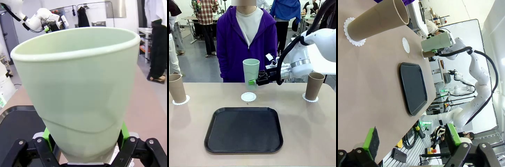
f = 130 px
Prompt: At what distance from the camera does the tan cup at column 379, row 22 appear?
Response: ~26 centimeters

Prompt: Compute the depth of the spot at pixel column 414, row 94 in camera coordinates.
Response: ~68 centimeters

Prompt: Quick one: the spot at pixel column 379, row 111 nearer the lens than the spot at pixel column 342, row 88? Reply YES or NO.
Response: NO

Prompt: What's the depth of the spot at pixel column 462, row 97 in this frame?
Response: ~272 centimeters

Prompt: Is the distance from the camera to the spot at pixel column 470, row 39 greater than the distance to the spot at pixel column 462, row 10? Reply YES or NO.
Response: NO

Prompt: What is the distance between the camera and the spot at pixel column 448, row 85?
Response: ~262 centimeters

